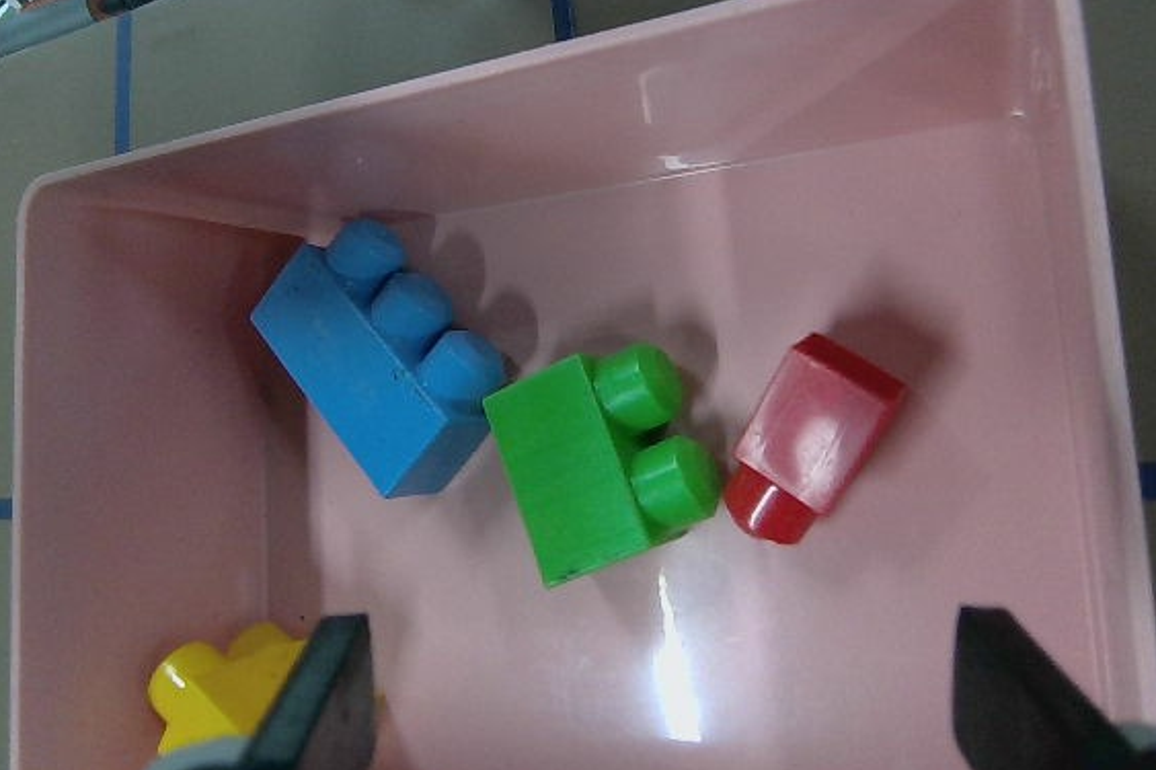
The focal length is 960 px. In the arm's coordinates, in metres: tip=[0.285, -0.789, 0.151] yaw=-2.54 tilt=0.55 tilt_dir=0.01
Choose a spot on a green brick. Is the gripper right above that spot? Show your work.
Green brick: pixel (608, 491)
Going straight down, the gripper lands at: (850, 551)
Gap right in the image: about -0.063 m
Gap up in the image: about 0.020 m
Image right, in the arm's axes = (cos(yaw), sin(yaw)) = (cos(-2.54), sin(-2.54)) = (-0.824, -0.566)
Image up, in the arm's axes = (-sin(yaw), cos(yaw)) = (0.566, -0.824)
Move = gap right * image right + gap up * image up = -0.063 * (-0.824, -0.566) + 0.020 * (0.566, -0.824) = (0.063, 0.019) m
Goal = tip + move = (0.285, -0.789) + (0.063, 0.019) = (0.348, -0.770) m
Distance to move = sqrt(0.063^2 + 0.019^2) = 0.066 m
Lined up (within 0.02 m)? 0.066 >= 0.02, so no
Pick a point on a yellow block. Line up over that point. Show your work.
Yellow block: pixel (210, 697)
Going straight down, the gripper lands at: (850, 551)
Gap right in the image: about -0.204 m
Gap up in the image: about -0.046 m
Image right, in the arm's axes = (cos(yaw), sin(yaw)) = (cos(-2.54), sin(-2.54)) = (-0.824, -0.566)
Image up, in the arm's axes = (-sin(yaw), cos(yaw)) = (0.566, -0.824)
Move = gap right * image right + gap up * image up = -0.204 * (-0.824, -0.566) + (-0.046) * (0.566, -0.824) = (0.142, 0.153) m
Goal = tip + move = (0.285, -0.789) + (0.142, 0.153) = (0.427, -0.636) m
Distance to move = sqrt(0.142^2 + 0.153^2) = 0.209 m
Lined up before the move (within 0.02 m)? 0.209 >= 0.02, so no
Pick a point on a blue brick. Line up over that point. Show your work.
Blue brick: pixel (358, 327)
Going straight down, the gripper lands at: (850, 551)
Gap right in the image: about -0.159 m
Gap up in the image: about 0.078 m
Image right, in the arm's axes = (cos(yaw), sin(yaw)) = (cos(-2.54), sin(-2.54)) = (-0.824, -0.566)
Image up, in the arm's axes = (-sin(yaw), cos(yaw)) = (0.566, -0.824)
Move = gap right * image right + gap up * image up = -0.159 * (-0.824, -0.566) + 0.078 * (0.566, -0.824) = (0.175, 0.026) m
Goal = tip + move = (0.285, -0.789) + (0.175, 0.026) = (0.460, -0.763) m
Distance to move = sqrt(0.175^2 + 0.026^2) = 0.177 m
Lined up before the move (within 0.02 m)? 0.177 >= 0.02, so no
